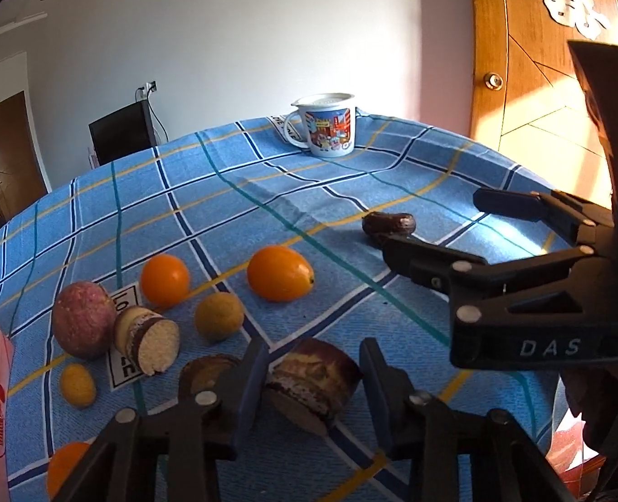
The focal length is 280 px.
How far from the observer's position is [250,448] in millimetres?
96

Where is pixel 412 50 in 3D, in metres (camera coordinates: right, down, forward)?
(0.385, -0.780, 0.804)

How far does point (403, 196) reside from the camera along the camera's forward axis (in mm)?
293

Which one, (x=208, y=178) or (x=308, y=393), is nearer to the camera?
(x=308, y=393)

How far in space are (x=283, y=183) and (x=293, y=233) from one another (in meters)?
0.124

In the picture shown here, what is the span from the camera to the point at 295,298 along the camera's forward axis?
0.163 meters

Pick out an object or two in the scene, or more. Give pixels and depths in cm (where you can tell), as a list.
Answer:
- yellow-brown ball [219,316]: 13.9 cm
- chocolate-coated cake roll [314,385]: 9.2 cm
- oval orange fruit [280,273]: 15.9 cm
- dark wrinkled fruit [389,225]: 20.1 cm
- purple passion fruit [83,320]: 11.7 cm
- small yellow fruit [77,384]

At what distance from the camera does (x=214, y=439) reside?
0.060m

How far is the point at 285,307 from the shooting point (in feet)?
0.549

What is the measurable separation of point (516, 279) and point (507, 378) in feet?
0.226

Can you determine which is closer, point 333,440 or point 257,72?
point 333,440

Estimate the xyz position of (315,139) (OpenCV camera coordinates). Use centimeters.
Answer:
(1.0, -17.8, 42.0)

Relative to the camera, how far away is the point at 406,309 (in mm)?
155

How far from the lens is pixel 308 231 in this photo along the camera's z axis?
0.231m

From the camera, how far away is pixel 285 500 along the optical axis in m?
0.075

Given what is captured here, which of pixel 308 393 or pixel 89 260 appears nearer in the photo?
pixel 308 393

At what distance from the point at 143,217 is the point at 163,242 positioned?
0.087m

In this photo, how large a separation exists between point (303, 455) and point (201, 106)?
5.193 feet
